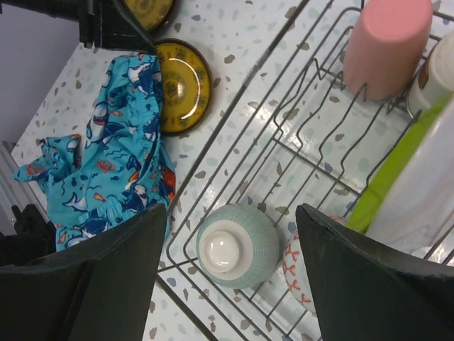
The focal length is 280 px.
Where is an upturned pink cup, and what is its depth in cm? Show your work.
Location: (386, 46)
Edges: (351, 33), (420, 57)
Size in the image = sqrt((420 - 351)^2 + (57 - 33)^2) = 73 px
True size ≈ 6.7 cm
Distance from the camera = focal length * true size / size in the image = 280 * 6.7 / 73 = 25.7 cm
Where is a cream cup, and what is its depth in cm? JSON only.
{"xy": [440, 67], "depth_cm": 23.5}
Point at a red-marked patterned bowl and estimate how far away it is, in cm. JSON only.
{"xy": [294, 266], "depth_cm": 30.4}
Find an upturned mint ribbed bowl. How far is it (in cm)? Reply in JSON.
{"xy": [237, 245], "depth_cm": 31.6}
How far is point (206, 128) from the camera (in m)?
0.45
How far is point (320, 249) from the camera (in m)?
0.11
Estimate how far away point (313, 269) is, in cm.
11.7
